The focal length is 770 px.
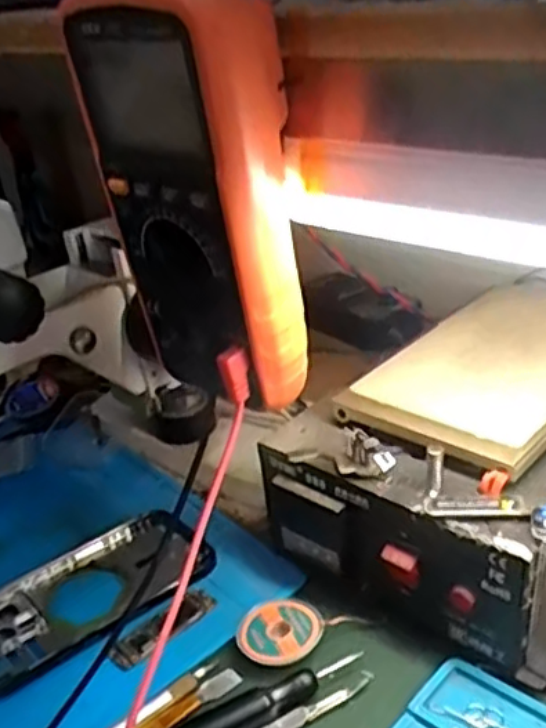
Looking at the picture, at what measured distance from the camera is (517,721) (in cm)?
34.9

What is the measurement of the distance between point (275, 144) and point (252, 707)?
0.259 meters

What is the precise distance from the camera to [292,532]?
43.4 cm

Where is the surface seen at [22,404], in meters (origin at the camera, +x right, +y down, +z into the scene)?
(-0.208, 0.034, 0.653)

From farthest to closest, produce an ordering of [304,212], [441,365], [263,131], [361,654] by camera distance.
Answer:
[441,365] → [361,654] → [304,212] → [263,131]

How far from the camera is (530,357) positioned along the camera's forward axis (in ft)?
1.472

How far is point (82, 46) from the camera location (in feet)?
1.065

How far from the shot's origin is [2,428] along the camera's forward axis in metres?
0.644

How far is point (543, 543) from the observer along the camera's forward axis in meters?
0.331

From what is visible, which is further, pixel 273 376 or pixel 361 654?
pixel 361 654

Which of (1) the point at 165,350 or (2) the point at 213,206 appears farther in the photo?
(1) the point at 165,350

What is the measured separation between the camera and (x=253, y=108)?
300 mm

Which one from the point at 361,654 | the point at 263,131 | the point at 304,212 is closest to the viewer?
the point at 263,131

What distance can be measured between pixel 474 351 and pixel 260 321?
17.3 cm

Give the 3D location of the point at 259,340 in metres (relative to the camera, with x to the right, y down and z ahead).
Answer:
(-0.006, -0.010, 0.337)

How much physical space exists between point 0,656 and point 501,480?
285mm

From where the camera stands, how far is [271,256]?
0.331 m

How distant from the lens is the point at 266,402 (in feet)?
1.174

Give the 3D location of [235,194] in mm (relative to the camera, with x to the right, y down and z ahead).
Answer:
(-14, -65, 304)

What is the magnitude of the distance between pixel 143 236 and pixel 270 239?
6.3 cm

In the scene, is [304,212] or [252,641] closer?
[304,212]

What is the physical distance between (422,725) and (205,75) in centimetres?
29.5

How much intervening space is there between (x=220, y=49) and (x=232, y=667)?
0.293 metres
